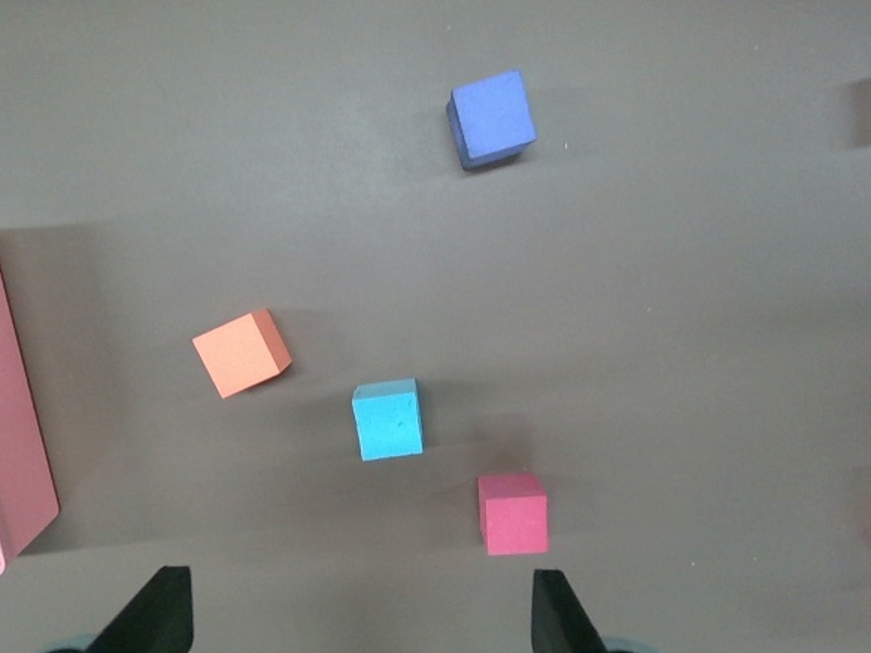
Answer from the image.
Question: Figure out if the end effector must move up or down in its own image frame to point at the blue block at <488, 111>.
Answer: For pointing at the blue block at <488, 111>, the required shift in the wrist image is up.

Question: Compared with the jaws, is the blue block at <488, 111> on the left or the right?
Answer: To grasp the blue block at <488, 111>, the jaws have to slide right.

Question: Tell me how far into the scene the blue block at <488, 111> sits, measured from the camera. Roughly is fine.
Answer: In camera coordinates, the blue block at <488, 111> has a depth of 19 inches.

